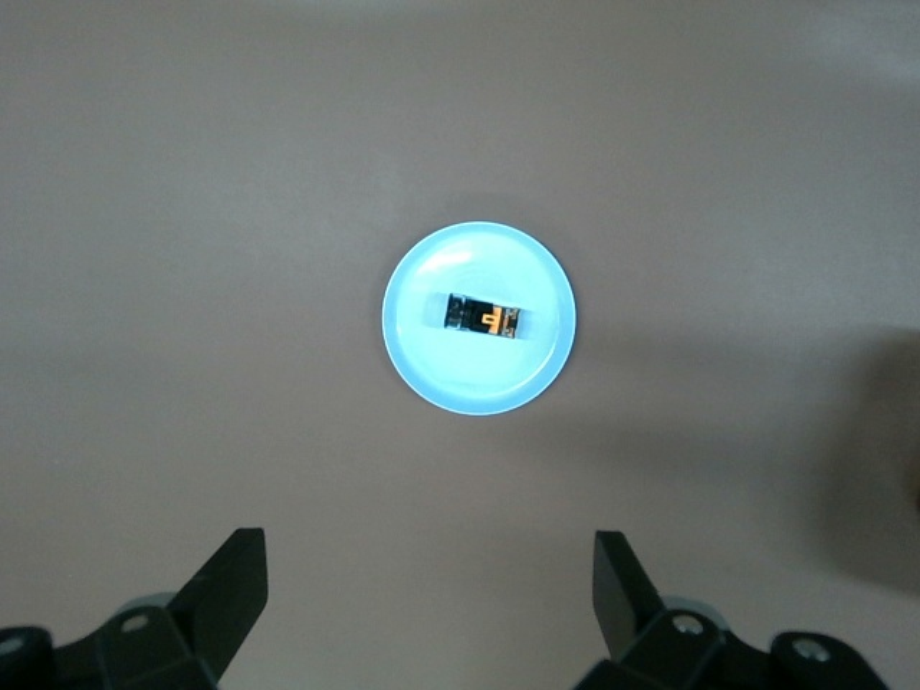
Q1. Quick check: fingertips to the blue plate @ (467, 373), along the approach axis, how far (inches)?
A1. 15.6in

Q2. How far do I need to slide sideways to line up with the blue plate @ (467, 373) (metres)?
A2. right: 0.013m

